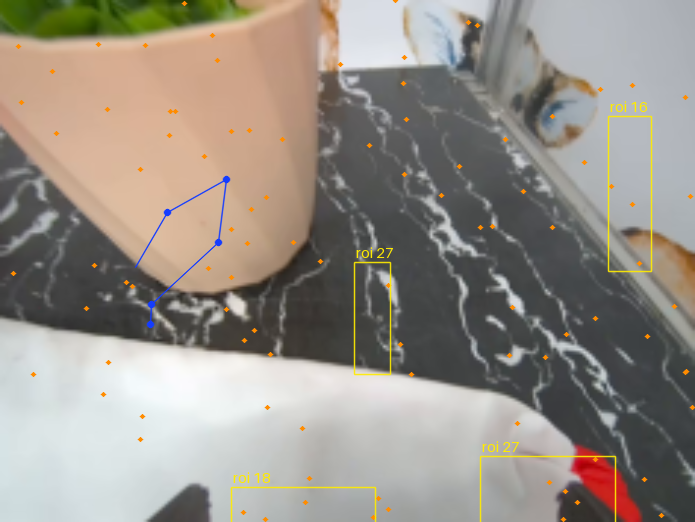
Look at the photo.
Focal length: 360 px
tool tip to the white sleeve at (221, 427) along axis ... 5cm.
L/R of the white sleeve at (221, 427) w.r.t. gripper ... Left.
